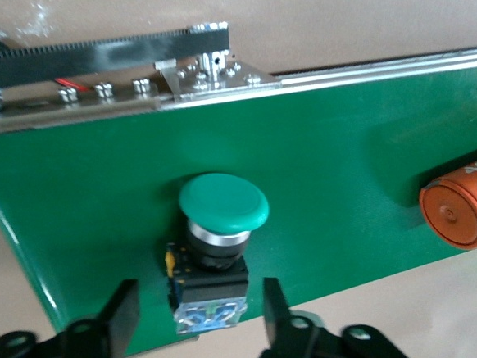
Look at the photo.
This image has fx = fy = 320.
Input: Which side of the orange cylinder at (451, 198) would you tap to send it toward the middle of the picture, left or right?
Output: right
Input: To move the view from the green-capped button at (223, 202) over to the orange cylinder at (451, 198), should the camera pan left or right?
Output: right
